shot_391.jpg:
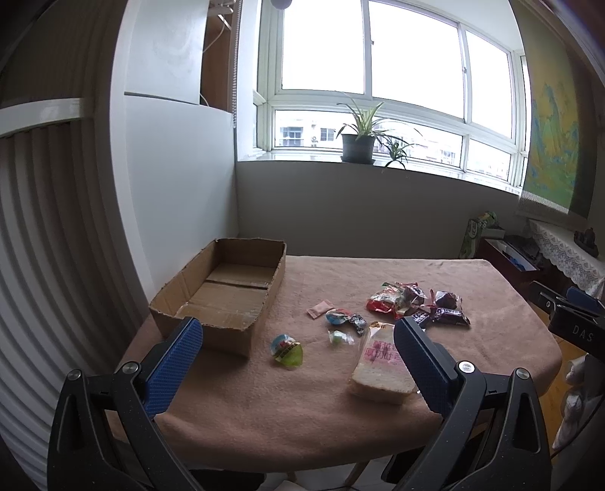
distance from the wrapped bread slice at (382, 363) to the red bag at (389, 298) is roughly 17cm
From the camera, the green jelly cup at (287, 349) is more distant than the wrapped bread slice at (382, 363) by 4cm.
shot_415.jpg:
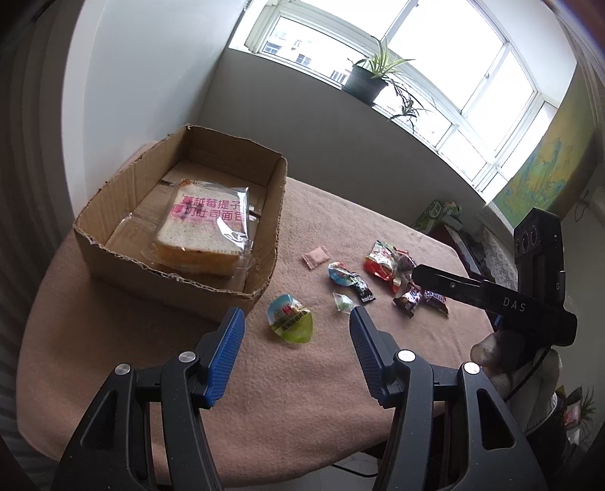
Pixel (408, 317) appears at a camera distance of 31cm.
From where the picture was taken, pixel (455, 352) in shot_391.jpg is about 29cm away.
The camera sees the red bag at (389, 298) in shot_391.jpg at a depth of 40cm.
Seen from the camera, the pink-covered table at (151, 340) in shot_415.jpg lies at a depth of 15cm.
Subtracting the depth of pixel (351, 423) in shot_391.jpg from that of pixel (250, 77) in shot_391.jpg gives 69cm.
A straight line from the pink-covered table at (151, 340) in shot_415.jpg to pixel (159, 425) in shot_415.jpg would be 7cm long.
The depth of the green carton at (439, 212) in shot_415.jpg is 100cm.
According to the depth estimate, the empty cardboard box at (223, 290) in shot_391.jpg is 43cm from the camera.
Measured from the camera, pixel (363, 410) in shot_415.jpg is 19cm away.
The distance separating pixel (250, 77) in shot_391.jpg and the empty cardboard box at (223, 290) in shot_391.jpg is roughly 104cm.
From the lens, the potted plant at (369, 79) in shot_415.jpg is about 62cm away.
